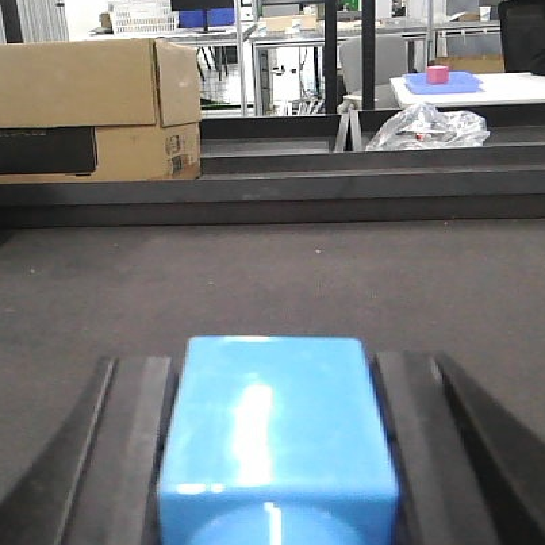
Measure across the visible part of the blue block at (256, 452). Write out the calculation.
True size ≈ 2.8 cm
Edge pixels: (164, 452), (388, 452)
Apparent size = 388 − 164 = 224 px
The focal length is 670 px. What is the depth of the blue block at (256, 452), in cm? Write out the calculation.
Distance = focal length × true size / apparent size = 670 × 2.8 / 224 = 8.4 cm
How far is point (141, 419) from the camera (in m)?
0.092
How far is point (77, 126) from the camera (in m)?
1.046
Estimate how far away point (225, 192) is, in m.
1.029
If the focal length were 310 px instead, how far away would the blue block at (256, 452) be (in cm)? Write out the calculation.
Distance = focal length × true size / apparent size = 310 × 2.8 / 224 = 3.9 cm
